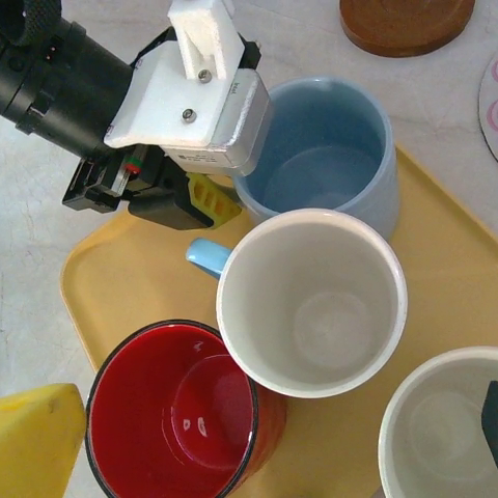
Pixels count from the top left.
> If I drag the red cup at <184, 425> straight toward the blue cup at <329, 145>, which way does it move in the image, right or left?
right
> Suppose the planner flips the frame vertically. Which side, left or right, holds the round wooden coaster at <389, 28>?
right
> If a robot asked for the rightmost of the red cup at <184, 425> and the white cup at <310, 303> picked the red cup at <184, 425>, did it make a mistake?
yes
